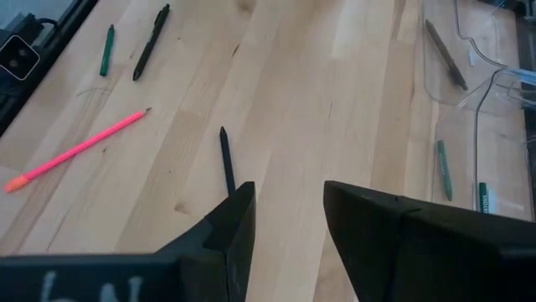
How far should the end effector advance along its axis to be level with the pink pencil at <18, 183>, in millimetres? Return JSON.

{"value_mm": 185}

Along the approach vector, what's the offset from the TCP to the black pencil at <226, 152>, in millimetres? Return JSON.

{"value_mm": 239}

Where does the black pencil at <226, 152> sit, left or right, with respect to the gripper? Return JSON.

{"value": "left"}

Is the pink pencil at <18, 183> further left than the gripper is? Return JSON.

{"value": true}

